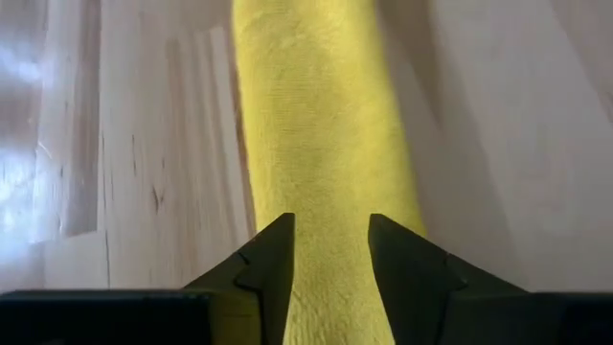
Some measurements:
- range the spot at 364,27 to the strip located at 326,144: 3 inches
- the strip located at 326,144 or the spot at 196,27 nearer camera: the strip located at 326,144
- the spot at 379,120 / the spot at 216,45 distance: 4 inches
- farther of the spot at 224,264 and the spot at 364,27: the spot at 364,27
